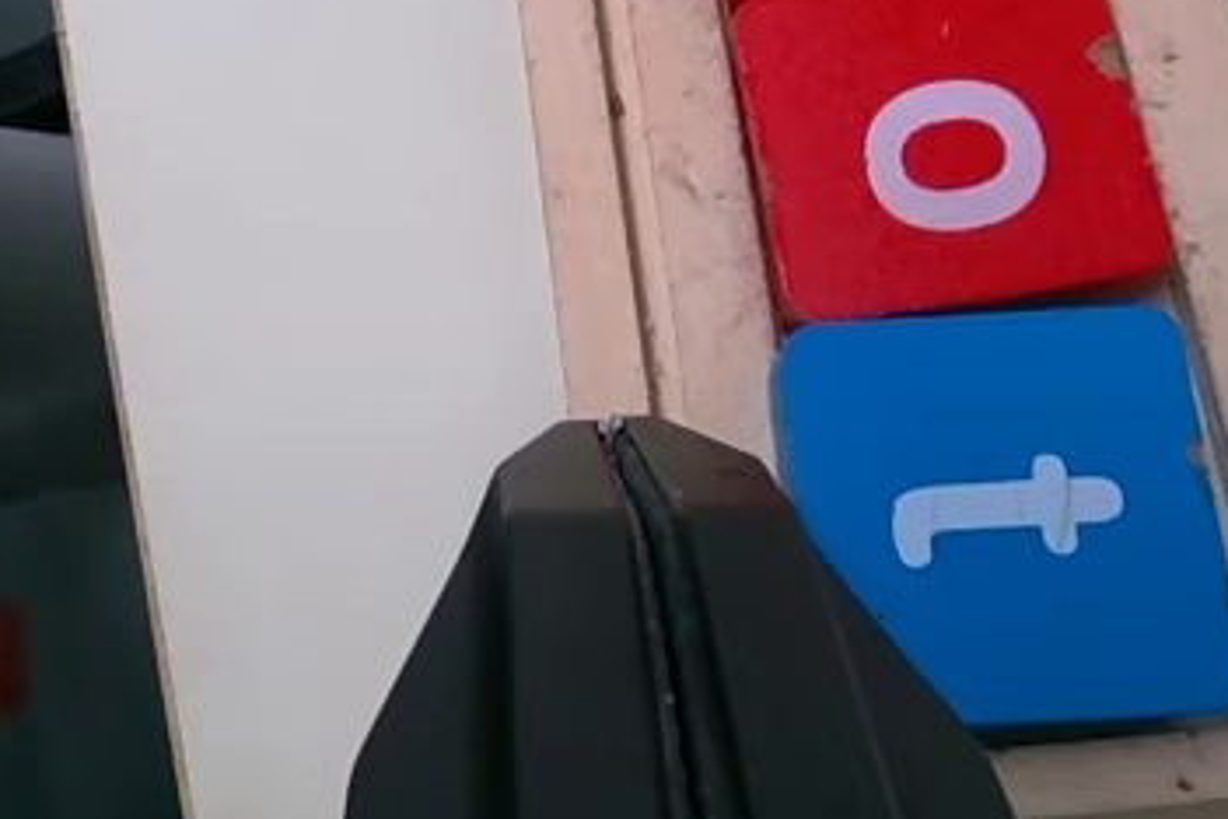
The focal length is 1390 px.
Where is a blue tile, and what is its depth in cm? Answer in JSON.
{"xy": [995, 470], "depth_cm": 10.2}
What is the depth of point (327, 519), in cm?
13.0
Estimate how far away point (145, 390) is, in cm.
13.9
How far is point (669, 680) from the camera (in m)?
0.067
